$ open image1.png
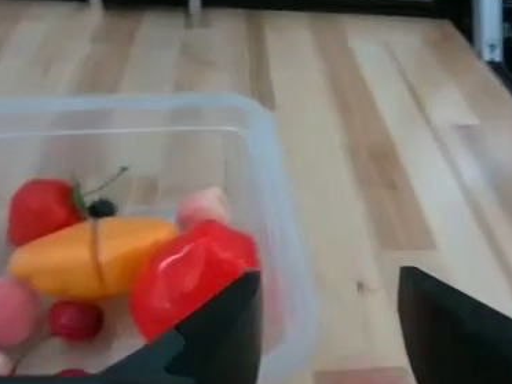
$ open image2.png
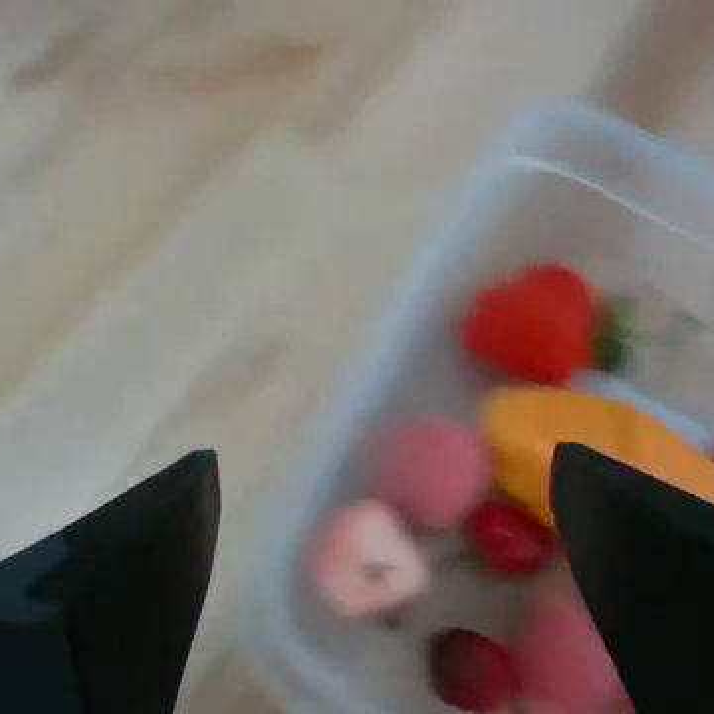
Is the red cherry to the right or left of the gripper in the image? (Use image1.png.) Left.
